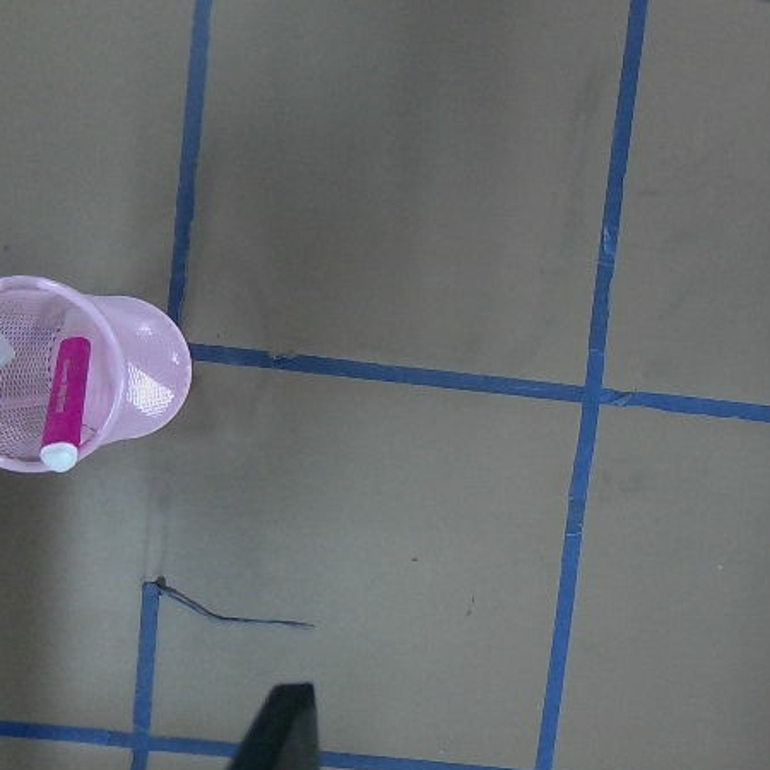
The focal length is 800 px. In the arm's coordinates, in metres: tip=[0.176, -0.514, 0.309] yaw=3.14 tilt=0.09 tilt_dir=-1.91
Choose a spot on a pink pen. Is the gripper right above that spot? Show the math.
Pink pen: pixel (62, 401)
Spot straight below the gripper: (501, 493)
Offset right in the picture ≈ -0.210 m
Offset up in the picture ≈ 0.063 m
Picture right, in the arm's axes = (cos(yaw), sin(yaw)) = (cos(3.14), sin(3.14)) = (-1.000, 0.002)
Picture up, in the arm's axes = (-sin(yaw), cos(yaw)) = (-0.002, -1.000)
Move = offset right · picture right + offset up · picture up = -0.210 · (-1.000, 0.002) + 0.063 · (-0.002, -1.000) = (0.210, -0.063) m
Target = tip + move = (0.176, -0.514) + (0.210, -0.063) = (0.386, -0.577) m
Distance to move = √(0.210² + (-0.063)²) = 0.219 m
Lined up (within 0.02 m)? 0.219 ≥ 0.02, so no
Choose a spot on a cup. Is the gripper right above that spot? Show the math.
Cup: pixel (136, 368)
Spot straight below the gripper: (501, 493)
Offset right in the picture ≈ -0.177 m
Offset up in the picture ≈ 0.077 m
Picture right, in the arm's axes = (cos(yaw), sin(yaw)) = (cos(3.14), sin(3.14)) = (-1.000, 0.002)
Picture up, in the arm's axes = (-sin(yaw), cos(yaw)) = (-0.002, -1.000)
Move = offset right · picture right + offset up · picture up = -0.177 · (-1.000, 0.002) + 0.077 · (-0.002, -1.000) = (0.177, -0.077) m
Target = tip + move = (0.176, -0.514) + (0.177, -0.077) = (0.353, -0.591) m
Distance to move = √(0.177² + (-0.077)²) = 0.193 m
Lined up (within 0.02 m)? 0.193 ≥ 0.02, so no
